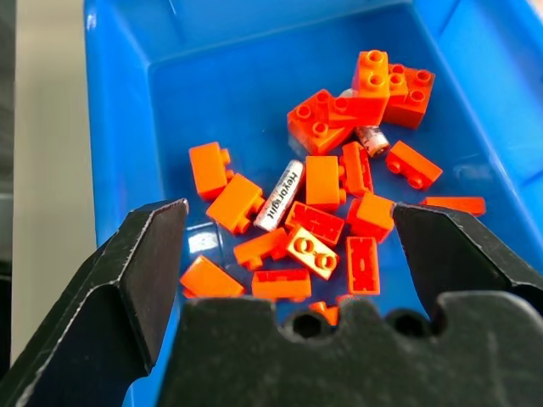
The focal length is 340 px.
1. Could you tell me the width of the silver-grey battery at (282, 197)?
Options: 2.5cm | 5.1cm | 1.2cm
1.2cm
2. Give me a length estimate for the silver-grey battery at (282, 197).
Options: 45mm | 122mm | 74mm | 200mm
45mm
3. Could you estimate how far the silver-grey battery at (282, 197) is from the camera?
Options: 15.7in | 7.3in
7.3in
